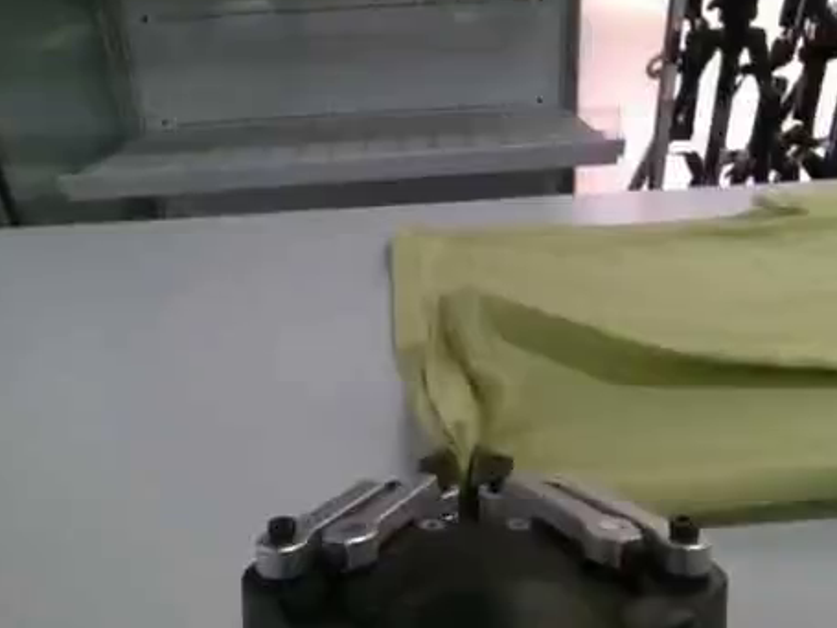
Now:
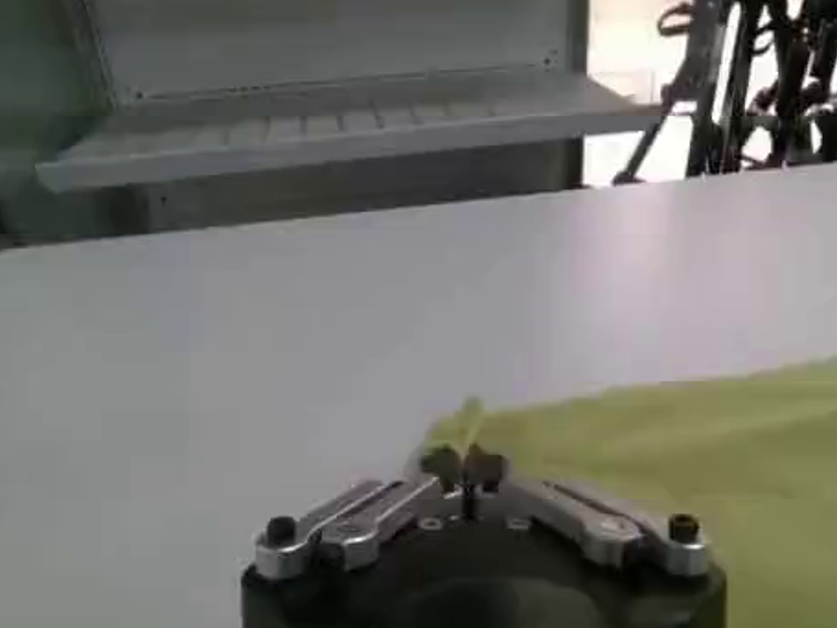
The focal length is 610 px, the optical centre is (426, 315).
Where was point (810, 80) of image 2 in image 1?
[793, 122]
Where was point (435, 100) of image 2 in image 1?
[423, 133]
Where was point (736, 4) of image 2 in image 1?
[716, 50]
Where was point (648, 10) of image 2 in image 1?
[642, 55]
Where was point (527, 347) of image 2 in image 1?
[336, 315]
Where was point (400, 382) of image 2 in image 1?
[221, 334]
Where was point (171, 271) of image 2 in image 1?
[100, 255]
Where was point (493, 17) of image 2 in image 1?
[490, 60]
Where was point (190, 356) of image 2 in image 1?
[78, 312]
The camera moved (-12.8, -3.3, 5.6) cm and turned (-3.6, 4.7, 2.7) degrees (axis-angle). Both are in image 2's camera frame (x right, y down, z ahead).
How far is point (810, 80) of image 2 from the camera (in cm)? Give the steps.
Same point in image 1: (793, 122)
Lens distortion: small
Without the rotation = (793, 122) rotated by (3.6, -4.7, -2.7) degrees = (725, 73)
Shift in x = 725 − 810 = -85 px
Pixels from centre = 725 − 426 = 299 px
Depth = (focal length × move right − pixels from centre × move ahead) ÷ shift = (610 × (-12.8) − 299 × 5.6) ÷ (-85) = (-7808 − 1674.4) ÷ (-85) = -9482.4 ÷ (-85) = 111.6 cm
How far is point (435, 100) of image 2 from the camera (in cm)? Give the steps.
Same point in image 1: (423, 133)
Lens distortion: small
Without the rotation = (423, 133) rotated by (3.6, -4.7, -2.7) degrees = (363, 91)
Shift in x = 363 − 435 = -72 px
Pixels from centre = 363 − 426 = -63 px
Depth = (focal length × move right − pixels from centre × move ahead) ÷ shift = (610 × (-12.8) − (-63) × 5.6) ÷ (-72) = (-7808 − (-352.8)) ÷ (-72) = -7455.2 ÷ (-72) = 103.5 cm
